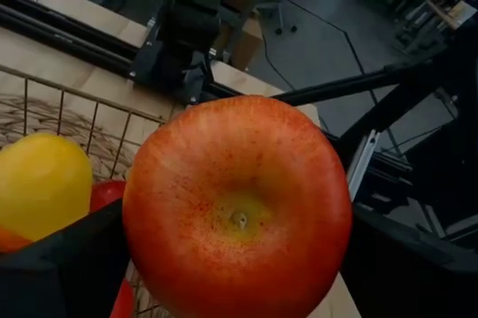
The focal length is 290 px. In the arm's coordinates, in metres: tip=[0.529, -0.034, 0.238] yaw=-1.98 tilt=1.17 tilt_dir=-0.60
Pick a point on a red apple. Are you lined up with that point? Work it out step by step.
Red apple: pixel (238, 206)
Going straight down, the gripper lands at: (234, 211)
Error right in the image ≈ -0.011 m
Error up in the image ≈ -0.015 m
Image right, in the arm's axes = (cos(yaw), sin(yaw)) = (cos(-1.98), sin(-1.98)) = (-0.398, -0.917)
Image up, in the arm's axes = (-sin(yaw), cos(yaw)) = (0.917, -0.398)
Move = error right · image right + error up · image up = -0.011 · (-0.398, -0.917) + (-0.015) · (0.917, -0.398) = (-0.009, 0.016) m
New position = tip + move = (0.529, -0.034) + (-0.009, 0.016) = (0.520, -0.018) m
Distance to move = √((-0.009)² + 0.016²) = 0.018 m
Lined up (within 0.02 m)? 0.018 < 0.02, so yes
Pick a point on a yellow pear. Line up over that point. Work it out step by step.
Yellow pear: pixel (32, 180)
Going straight down, the gripper lands at: (234, 211)
Error right in the image ≈ -0.096 m
Error up in the image ≈ 0.059 m
Image right, in the arm's axes = (cos(yaw), sin(yaw)) = (cos(-1.98), sin(-1.98)) = (-0.398, -0.917)
Image up, in the arm's axes = (-sin(yaw), cos(yaw)) = (0.917, -0.398)
Move = error right · image right + error up · image up = -0.096 · (-0.398, -0.917) + 0.059 · (0.917, -0.398) = (0.092, 0.065) m
New position = tip + move = (0.529, -0.034) + (0.092, 0.065) = (0.621, 0.031) m
Distance to move = √(0.092² + 0.065²) = 0.113 m
Lined up before the move (within 0.02 m)? 0.113 ≥ 0.02, so no
